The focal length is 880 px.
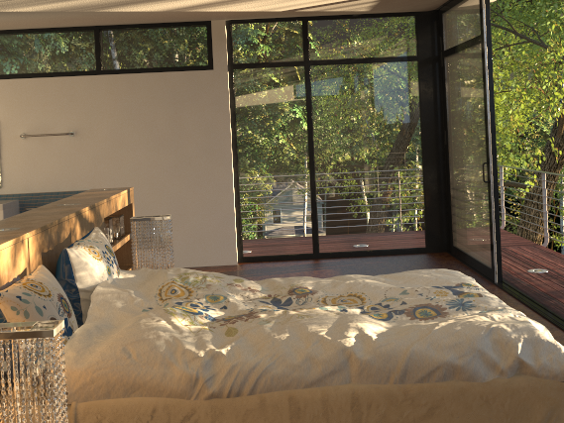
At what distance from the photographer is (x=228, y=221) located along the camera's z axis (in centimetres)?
889

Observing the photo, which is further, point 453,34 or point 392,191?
point 392,191

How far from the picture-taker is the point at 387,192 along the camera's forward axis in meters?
9.00

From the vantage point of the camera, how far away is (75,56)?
8794 mm

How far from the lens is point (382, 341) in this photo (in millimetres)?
3138

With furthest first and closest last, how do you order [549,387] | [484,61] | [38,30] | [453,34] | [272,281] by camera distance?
[38,30] → [453,34] → [484,61] → [272,281] → [549,387]

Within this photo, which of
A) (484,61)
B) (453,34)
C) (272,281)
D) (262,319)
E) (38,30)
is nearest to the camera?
(262,319)

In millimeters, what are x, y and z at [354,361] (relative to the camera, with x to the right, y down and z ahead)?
(249, 512, 3065)

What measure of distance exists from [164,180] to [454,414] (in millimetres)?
6156

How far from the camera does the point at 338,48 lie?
8856mm

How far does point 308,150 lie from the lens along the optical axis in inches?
352

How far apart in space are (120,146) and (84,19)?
2615 millimetres

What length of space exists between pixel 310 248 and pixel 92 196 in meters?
3.72

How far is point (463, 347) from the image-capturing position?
307 cm

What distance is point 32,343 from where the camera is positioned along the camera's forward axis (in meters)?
2.31

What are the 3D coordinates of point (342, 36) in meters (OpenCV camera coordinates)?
(0.62, -1.79, 8.85)

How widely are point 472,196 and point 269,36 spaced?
267 centimetres

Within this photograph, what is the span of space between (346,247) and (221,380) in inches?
240

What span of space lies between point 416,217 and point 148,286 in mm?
5392

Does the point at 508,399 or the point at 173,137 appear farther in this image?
the point at 173,137

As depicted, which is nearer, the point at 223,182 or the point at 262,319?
the point at 262,319

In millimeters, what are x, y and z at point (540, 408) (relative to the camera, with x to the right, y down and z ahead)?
(878, 667, 3026)

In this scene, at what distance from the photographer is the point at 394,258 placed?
8855 mm
